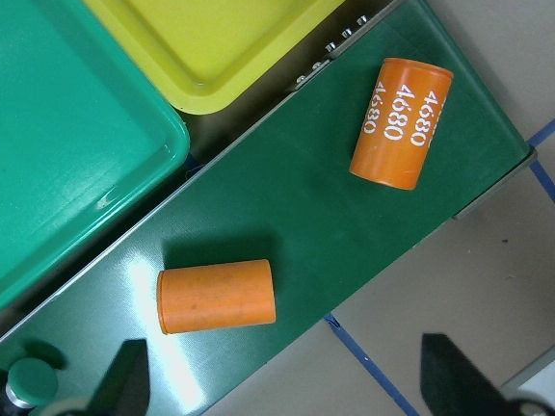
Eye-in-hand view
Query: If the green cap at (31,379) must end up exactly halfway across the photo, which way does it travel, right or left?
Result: Right
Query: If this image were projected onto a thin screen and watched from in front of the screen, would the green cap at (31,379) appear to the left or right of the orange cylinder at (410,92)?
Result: Left
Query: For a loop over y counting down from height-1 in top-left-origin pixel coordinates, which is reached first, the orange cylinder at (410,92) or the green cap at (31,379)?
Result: The green cap
